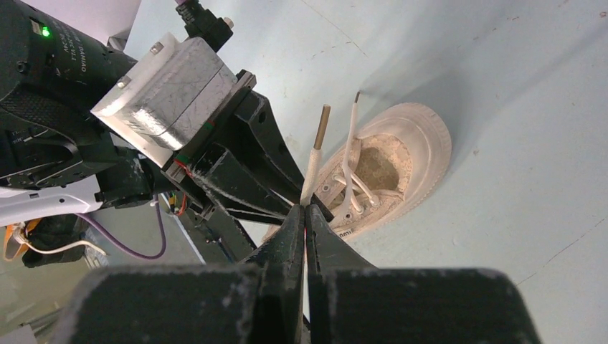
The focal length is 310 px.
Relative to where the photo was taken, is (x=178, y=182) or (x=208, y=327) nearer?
(x=208, y=327)

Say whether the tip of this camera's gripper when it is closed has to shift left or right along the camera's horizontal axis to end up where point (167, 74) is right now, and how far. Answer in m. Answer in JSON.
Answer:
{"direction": "left", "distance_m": 0.063}

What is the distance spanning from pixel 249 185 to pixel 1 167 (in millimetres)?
177

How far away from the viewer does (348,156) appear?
314mm

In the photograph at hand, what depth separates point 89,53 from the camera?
170 mm

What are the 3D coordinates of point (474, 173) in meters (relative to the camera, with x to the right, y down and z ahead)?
(0.165, 0.001, 0.302)

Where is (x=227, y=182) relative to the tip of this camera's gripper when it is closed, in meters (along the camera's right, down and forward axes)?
(-0.045, -0.012, 0.030)

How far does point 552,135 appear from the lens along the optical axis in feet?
0.867

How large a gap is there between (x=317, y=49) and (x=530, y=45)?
21.3cm

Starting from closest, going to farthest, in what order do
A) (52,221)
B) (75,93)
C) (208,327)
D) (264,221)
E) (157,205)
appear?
1. (208,327)
2. (75,93)
3. (264,221)
4. (157,205)
5. (52,221)

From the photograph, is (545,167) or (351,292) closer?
(351,292)

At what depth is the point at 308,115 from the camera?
1.289 ft

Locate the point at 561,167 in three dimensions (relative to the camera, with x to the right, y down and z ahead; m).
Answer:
(0.221, -0.004, 0.264)

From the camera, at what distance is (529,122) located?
271 mm

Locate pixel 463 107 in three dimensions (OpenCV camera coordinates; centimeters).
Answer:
(15.2, -6.3, 29.8)

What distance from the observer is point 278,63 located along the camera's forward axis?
0.404 meters

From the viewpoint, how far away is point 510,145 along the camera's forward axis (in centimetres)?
28.2

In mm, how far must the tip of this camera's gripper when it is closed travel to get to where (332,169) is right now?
178

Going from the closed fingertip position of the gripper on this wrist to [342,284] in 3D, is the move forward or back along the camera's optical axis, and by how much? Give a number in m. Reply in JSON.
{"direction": "back", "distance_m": 0.116}

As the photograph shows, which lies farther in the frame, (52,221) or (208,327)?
(52,221)

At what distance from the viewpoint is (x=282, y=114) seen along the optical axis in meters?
0.414

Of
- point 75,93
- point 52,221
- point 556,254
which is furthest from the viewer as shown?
point 52,221

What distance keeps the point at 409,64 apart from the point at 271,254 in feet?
0.958

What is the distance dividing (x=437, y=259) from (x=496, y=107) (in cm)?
16.7

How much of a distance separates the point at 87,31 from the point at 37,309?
2289 mm

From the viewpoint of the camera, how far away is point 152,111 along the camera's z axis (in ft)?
0.460

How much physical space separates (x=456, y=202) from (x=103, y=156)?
0.324 meters
